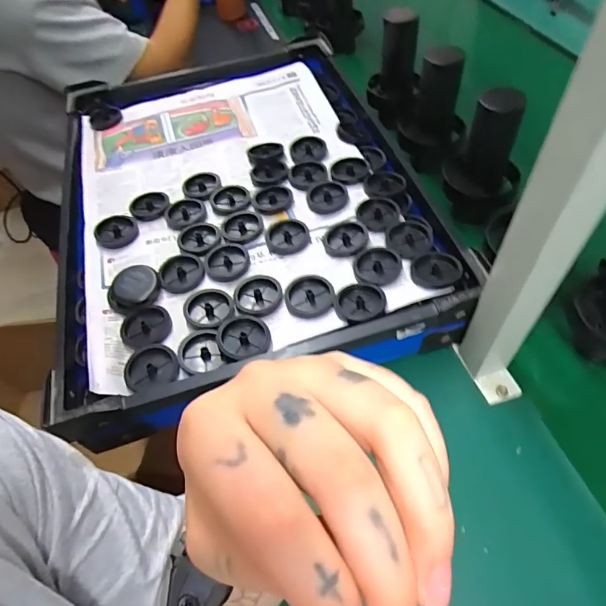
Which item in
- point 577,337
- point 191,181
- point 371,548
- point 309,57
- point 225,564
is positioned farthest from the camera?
point 309,57

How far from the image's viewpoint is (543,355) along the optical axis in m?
0.565

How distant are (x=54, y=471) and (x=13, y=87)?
0.719 m

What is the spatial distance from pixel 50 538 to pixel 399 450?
0.234 m

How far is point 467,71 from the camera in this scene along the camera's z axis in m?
1.403

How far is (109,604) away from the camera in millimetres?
280

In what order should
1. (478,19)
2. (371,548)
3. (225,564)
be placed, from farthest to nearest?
(478,19) > (225,564) > (371,548)

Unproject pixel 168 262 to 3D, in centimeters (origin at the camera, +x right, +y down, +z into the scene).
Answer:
(-15.9, -4.9, 52.5)

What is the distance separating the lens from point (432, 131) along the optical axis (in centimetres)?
68.5

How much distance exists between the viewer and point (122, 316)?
19.19 inches

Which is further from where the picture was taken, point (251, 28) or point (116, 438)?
point (251, 28)

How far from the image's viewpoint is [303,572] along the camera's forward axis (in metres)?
0.104

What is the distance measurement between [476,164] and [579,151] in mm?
366

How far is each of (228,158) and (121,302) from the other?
27.3 cm

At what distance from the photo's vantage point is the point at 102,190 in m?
0.600

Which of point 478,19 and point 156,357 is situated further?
point 478,19

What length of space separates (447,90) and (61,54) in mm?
584

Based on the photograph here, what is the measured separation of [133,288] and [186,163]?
24.1cm

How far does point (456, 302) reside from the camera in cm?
43.4

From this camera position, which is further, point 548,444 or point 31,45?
point 31,45

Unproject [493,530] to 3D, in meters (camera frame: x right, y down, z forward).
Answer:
(0.187, 0.224, 0.436)

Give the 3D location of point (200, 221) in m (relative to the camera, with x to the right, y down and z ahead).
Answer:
(-0.132, -0.105, 0.570)

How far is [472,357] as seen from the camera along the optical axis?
18.36 inches
